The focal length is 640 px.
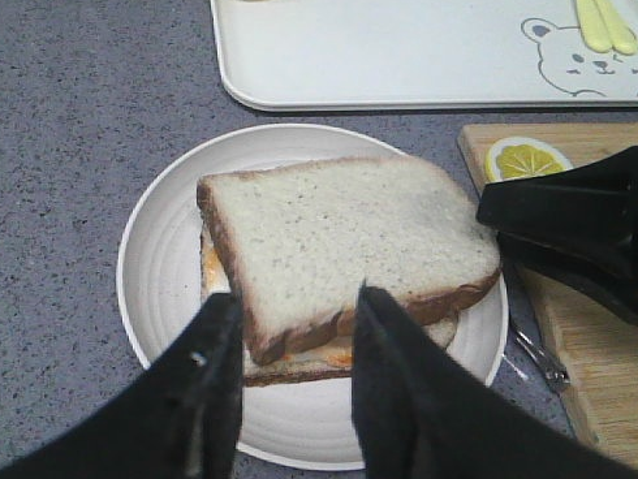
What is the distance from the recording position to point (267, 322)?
10.68 inches

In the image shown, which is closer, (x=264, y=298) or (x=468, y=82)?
(x=264, y=298)

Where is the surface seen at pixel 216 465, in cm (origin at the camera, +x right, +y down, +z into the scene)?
(-1.4, 3.1, 9.2)

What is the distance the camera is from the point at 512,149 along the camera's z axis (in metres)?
0.410

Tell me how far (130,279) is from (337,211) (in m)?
0.106

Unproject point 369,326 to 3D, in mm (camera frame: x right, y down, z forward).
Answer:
(8, 14, 106)

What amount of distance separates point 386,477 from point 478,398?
0.070ft

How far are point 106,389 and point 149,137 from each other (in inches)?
6.30

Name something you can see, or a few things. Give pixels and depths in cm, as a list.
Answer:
- top slice (348,240): 30.9 cm
- round white plate (159,290): 32.5 cm
- white rectangular tray (426,29): 50.1 cm
- lemon slice (526,156): 40.7 cm
- grey speckled tabletop (24,133): 37.5 cm

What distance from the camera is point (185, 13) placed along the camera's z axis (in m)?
0.463

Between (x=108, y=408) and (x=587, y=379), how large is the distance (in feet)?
0.998

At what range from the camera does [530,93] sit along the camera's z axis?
1.554 feet

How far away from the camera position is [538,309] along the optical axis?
0.359 m

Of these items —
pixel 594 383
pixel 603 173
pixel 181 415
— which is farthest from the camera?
pixel 594 383

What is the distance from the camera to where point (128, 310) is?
0.296m

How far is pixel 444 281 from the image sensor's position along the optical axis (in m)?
0.309

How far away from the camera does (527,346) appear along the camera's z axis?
348 millimetres

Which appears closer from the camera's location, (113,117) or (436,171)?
(436,171)
